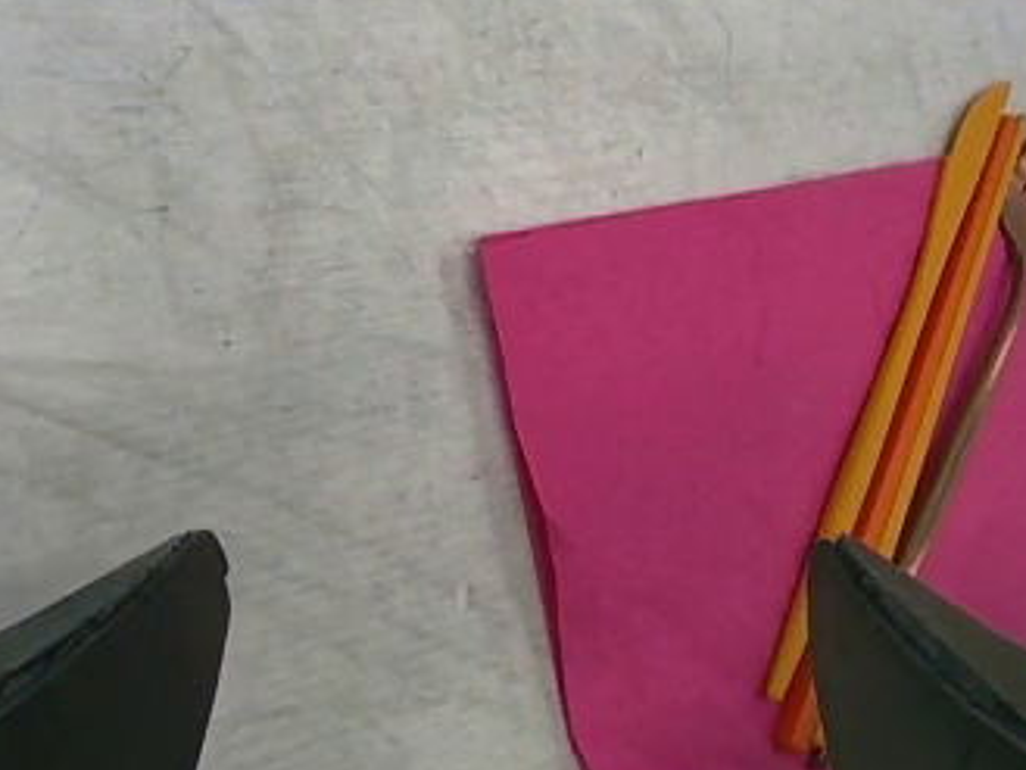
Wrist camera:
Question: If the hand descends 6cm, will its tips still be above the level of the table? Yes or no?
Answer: Yes.

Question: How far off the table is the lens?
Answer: 22.1cm.

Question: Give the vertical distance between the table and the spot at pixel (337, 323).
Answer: 0.0cm.

